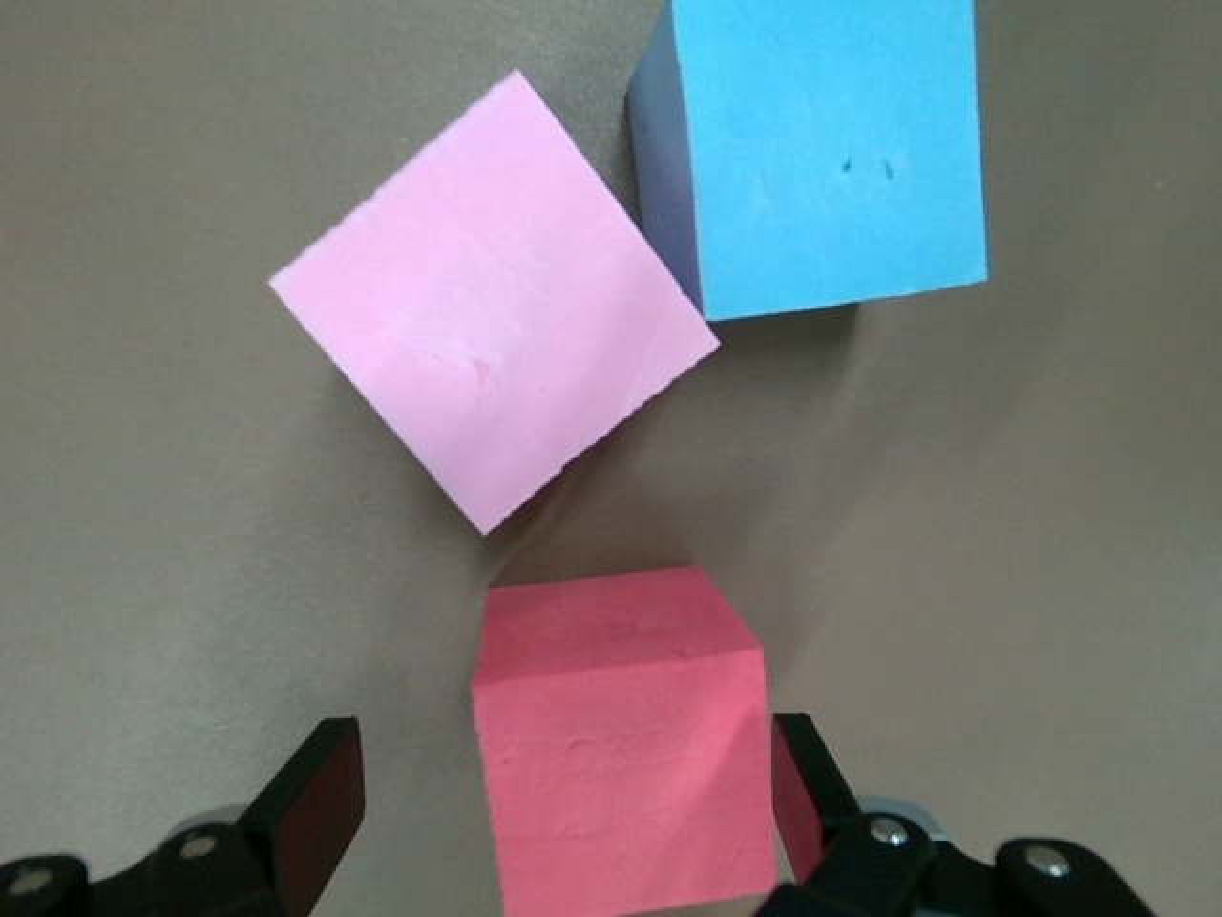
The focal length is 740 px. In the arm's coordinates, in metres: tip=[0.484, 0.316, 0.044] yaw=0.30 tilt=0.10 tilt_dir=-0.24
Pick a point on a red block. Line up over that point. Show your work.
Red block: at (621, 738)
Going straight down, the gripper lands at: (566, 730)
Offset right in the image ≈ 0.012 m
Offset up in the image ≈ 0.002 m
Image right, in the arm's axes = (cos(yaw), sin(yaw)) = (cos(0.30), sin(0.30)) = (0.955, 0.296)
Image up, in the arm's axes = (-sin(yaw), cos(yaw)) = (-0.296, 0.955)
Move = offset right * image right + offset up * image up = 0.012 * (0.955, 0.296) + 0.002 * (-0.296, 0.955) = (0.011, 0.005) m
Target = tip + move = (0.484, 0.316) + (0.011, 0.005) = (0.495, 0.321) m
Distance to move = sqrt(0.011^2 + 0.005^2) = 0.012 m
Lined up to begin with (within 0.02 m)? 0.012 < 0.02, so yes
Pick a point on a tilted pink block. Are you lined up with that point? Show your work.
Tilted pink block: at (493, 321)
Going straight down, the gripper lands at: (566, 730)
Offset right in the image ≈ -0.011 m
Offset up in the image ≈ 0.089 m
Image right, in the arm's axes = (cos(yaw), sin(yaw)) = (cos(0.30), sin(0.30)) = (0.955, 0.296)
Image up, in the arm's axes = (-sin(yaw), cos(yaw)) = (-0.296, 0.955)
Move = offset right * image right + offset up * image up = -0.011 * (0.955, 0.296) + 0.089 * (-0.296, 0.955) = (-0.037, 0.082) m
Target = tip + move = (0.484, 0.316) + (-0.037, 0.082) = (0.447, 0.398) m
Distance to move = sqrt((-0.037)^2 + 0.082^2) = 0.090 m
Lined up (within 0.02 m)? 0.090 >= 0.02, so no
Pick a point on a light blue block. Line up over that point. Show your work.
Light blue block: at (810, 153)
Going straight down, the gripper lands at: (566, 730)
Offset right in the image ≈ 0.050 m
Offset up in the image ≈ 0.120 m
Image right, in the arm's axes = (cos(yaw), sin(yaw)) = (cos(0.30), sin(0.30)) = (0.955, 0.296)
Image up, in the arm's axes = (-sin(yaw), cos(yaw)) = (-0.296, 0.955)
Move = offset right * image right + offset up * image up = 0.050 * (0.955, 0.296) + 0.120 * (-0.296, 0.955) = (0.012, 0.129) m
Target = tip + move = (0.484, 0.316) + (0.012, 0.129) = (0.496, 0.445) m
Distance to move = sqrt(0.012^2 + 0.129^2) = 0.130 m
Lined up to begin with (within 0.02 m)? 0.130 >= 0.02, so no
